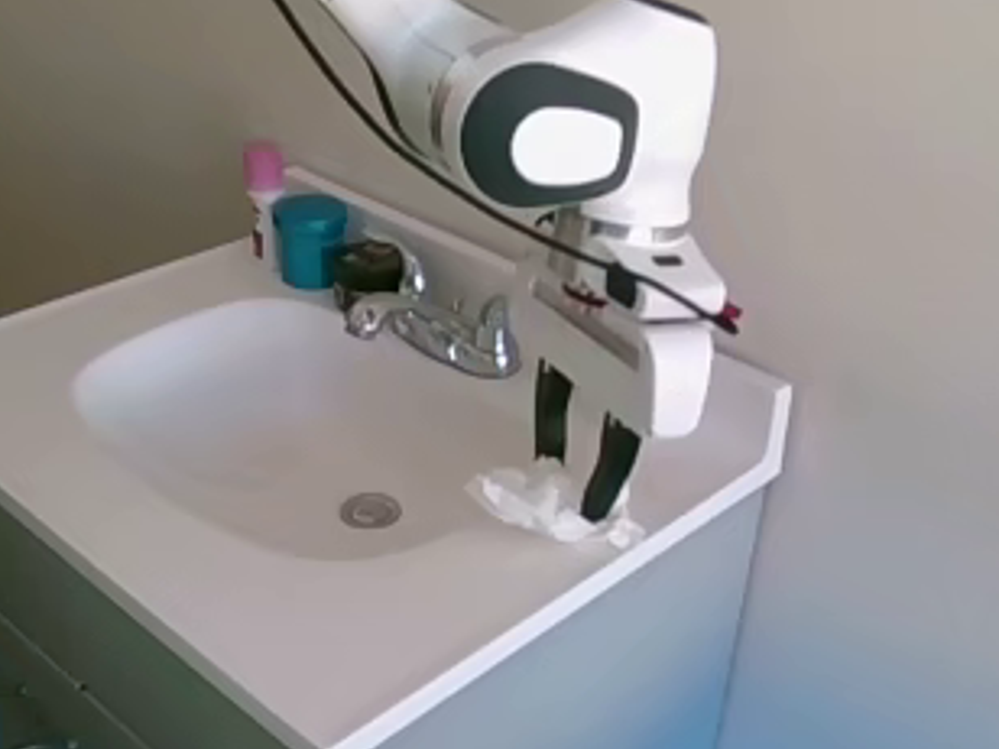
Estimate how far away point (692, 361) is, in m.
0.794
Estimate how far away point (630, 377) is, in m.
0.815
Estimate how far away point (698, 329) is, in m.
0.795
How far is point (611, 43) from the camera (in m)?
0.737
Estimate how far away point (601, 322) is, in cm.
84.3
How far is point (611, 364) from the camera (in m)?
0.834
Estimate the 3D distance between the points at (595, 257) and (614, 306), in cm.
3.3
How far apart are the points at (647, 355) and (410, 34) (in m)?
0.248
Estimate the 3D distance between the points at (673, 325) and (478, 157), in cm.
16.0
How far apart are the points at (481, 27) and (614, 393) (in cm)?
24.1
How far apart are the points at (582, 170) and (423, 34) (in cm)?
14.6
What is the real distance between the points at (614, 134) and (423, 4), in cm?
15.6
